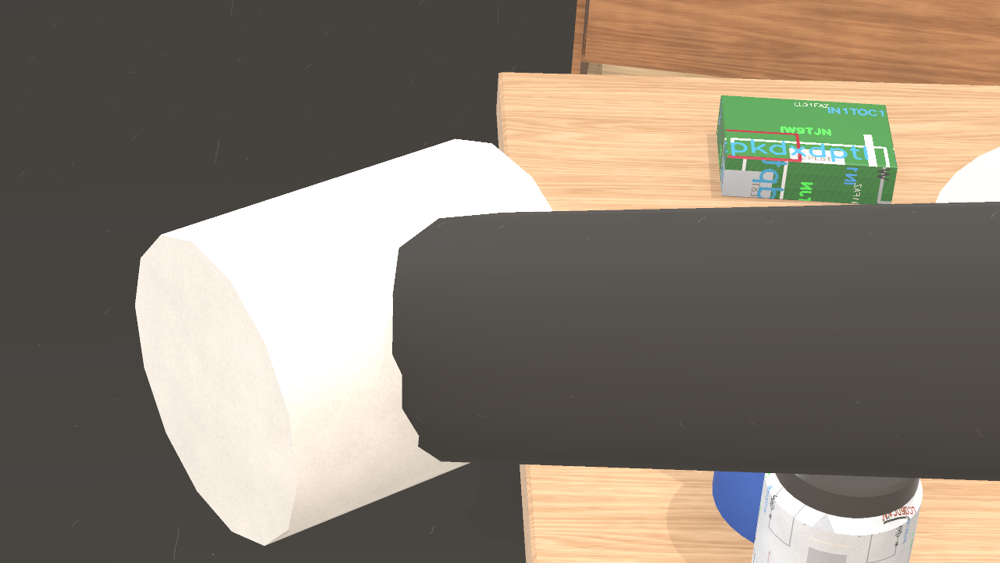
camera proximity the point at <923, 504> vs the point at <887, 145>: point at <923, 504>
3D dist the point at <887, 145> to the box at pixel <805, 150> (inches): 1.9
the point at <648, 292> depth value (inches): 19.1
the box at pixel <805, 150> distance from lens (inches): 54.1
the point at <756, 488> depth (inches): 44.4
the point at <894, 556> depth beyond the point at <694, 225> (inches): 20.5
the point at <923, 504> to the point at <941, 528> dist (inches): 0.7
